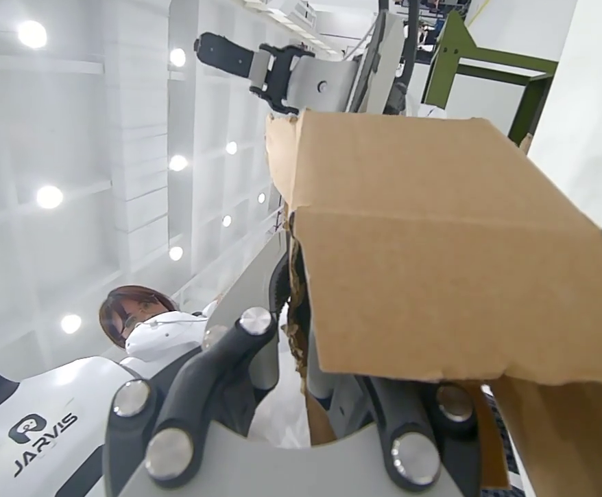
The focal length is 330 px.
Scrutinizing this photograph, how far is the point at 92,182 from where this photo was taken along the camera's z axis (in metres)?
3.957

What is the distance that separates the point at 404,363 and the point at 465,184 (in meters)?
0.051

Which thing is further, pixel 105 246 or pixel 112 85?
pixel 105 246

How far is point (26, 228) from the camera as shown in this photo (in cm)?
348.3

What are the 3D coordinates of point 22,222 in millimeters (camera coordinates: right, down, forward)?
(-2976, -282, 3432)

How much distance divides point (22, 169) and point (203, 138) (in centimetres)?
229.4

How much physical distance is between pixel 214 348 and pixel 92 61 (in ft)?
15.052

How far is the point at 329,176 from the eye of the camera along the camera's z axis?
8.9 centimetres

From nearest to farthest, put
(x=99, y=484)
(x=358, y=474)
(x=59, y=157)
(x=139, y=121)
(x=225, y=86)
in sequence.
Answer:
(x=358, y=474)
(x=99, y=484)
(x=59, y=157)
(x=139, y=121)
(x=225, y=86)

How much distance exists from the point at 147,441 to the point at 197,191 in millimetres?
5378

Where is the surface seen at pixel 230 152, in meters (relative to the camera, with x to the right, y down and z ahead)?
(-1.196, -1.645, 5.486)

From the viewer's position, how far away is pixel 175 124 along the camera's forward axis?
451.8cm

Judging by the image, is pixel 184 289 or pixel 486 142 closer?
pixel 486 142

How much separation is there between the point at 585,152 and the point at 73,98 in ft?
14.714

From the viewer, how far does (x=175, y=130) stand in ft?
14.932

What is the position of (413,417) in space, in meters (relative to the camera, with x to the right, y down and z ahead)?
(0.022, 0.034, 0.066)

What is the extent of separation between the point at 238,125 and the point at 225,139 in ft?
1.243

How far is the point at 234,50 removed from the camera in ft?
0.711

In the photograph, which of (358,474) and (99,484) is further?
(99,484)

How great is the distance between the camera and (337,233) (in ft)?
0.250

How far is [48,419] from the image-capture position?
0.344 metres

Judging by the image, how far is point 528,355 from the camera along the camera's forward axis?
2.53 inches

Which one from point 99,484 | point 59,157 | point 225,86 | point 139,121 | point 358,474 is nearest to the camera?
point 358,474
